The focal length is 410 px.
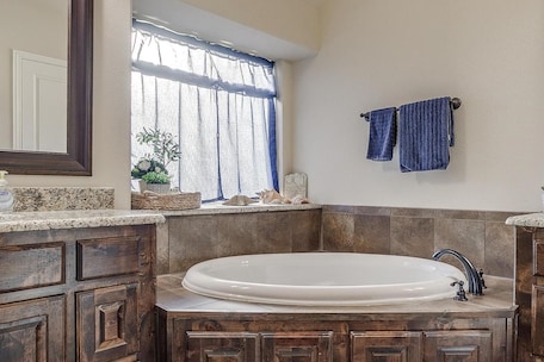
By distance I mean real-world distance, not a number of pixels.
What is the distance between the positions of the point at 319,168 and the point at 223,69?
1.00 meters

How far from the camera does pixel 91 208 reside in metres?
2.07

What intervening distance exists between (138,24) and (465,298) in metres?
2.38

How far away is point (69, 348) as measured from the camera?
1.47 meters

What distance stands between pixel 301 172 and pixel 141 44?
1422 mm

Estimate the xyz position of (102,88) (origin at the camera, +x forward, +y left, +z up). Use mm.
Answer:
(2164, 828, 453)

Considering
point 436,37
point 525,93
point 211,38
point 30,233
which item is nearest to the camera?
point 30,233

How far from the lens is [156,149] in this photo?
8.62 ft

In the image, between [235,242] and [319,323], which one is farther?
[235,242]

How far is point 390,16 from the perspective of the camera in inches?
108

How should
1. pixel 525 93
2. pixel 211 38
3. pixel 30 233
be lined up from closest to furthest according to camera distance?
pixel 30 233 < pixel 525 93 < pixel 211 38

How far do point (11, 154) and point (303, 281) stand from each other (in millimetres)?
1638

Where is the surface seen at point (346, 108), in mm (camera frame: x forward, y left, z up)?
(2992, -548, 523)

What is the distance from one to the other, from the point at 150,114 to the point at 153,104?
0.07 metres

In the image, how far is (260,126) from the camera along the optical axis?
3.26 m

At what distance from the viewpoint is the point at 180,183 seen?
2.80m

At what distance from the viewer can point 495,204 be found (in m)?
2.19

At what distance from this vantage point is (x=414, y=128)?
2.48m

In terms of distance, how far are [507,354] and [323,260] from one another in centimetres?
123

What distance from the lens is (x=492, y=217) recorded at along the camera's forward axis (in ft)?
7.17

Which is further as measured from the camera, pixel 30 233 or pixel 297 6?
pixel 297 6

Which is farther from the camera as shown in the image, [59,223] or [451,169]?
[451,169]

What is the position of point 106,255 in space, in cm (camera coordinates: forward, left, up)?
(158, 60, -28)
